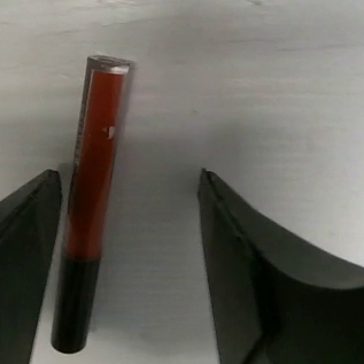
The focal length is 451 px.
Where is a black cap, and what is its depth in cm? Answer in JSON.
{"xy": [77, 305], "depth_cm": 15.4}
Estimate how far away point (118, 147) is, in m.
0.15
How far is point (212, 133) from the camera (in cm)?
14.3
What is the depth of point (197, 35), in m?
0.14
